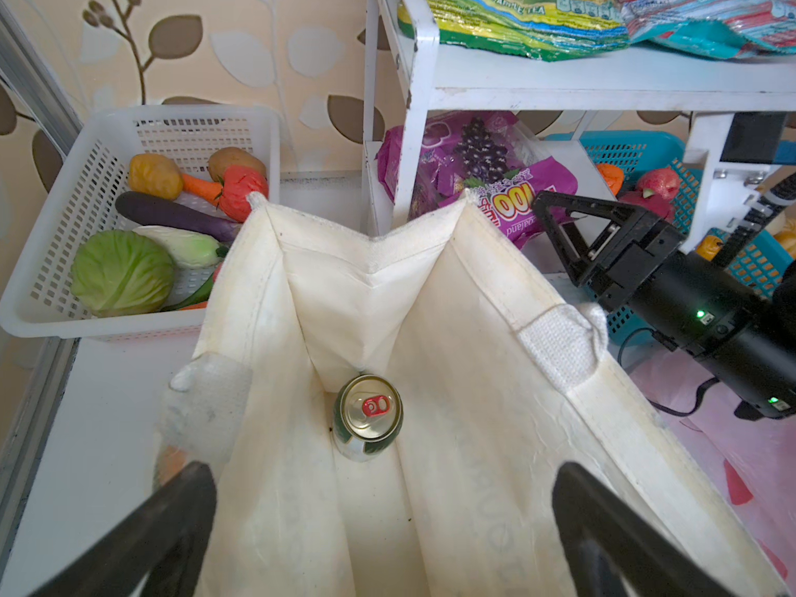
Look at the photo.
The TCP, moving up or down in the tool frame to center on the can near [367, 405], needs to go 14.1 cm down.
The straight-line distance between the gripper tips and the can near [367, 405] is 22.2 cm.
